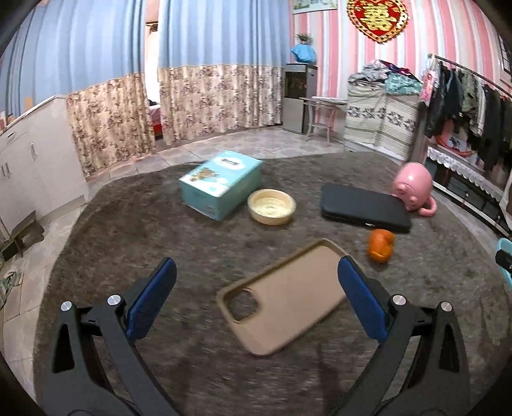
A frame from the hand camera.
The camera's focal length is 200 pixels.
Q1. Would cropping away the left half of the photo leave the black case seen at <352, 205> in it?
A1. yes

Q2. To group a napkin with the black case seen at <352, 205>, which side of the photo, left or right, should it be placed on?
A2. right

